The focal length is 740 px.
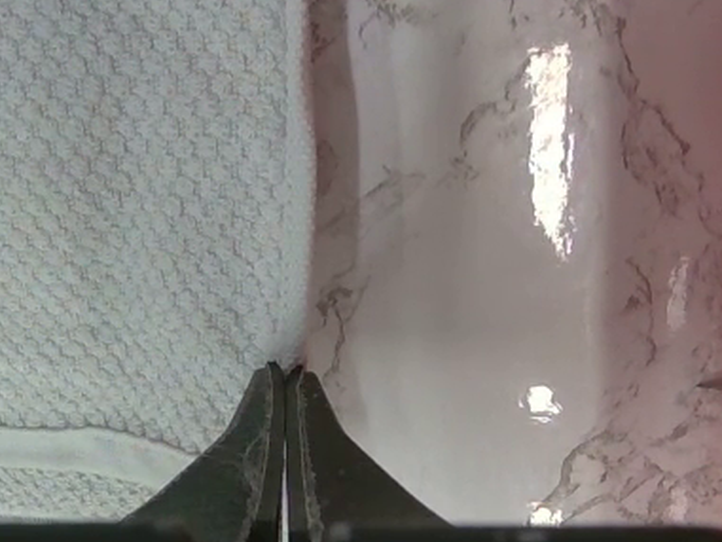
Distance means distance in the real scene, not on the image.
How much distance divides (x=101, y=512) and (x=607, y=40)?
0.506 ft

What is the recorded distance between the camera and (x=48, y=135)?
14.3 cm

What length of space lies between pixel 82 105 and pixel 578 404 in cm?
12.1

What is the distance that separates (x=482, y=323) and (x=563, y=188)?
3.3cm

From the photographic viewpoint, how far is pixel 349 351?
0.165m

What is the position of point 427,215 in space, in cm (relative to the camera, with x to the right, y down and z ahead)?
(1.3, -1.1, 15.1)

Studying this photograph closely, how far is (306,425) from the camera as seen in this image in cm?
11.0

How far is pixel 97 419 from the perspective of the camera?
16.8cm

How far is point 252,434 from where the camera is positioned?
10.5 centimetres

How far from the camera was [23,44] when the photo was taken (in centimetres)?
13.7

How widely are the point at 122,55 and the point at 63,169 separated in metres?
0.026

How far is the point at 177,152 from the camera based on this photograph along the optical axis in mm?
143

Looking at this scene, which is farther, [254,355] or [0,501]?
[0,501]

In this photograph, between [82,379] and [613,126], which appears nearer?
[613,126]

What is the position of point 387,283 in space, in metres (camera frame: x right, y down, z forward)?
(0.005, 0.003, 0.158)

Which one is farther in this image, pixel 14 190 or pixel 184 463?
pixel 184 463

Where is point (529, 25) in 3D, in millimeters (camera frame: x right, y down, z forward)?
(30, -44, 136)

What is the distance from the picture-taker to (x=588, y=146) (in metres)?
0.144

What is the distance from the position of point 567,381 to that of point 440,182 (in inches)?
2.07

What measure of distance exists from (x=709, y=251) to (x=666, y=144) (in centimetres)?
2.4

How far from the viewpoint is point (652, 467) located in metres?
0.170
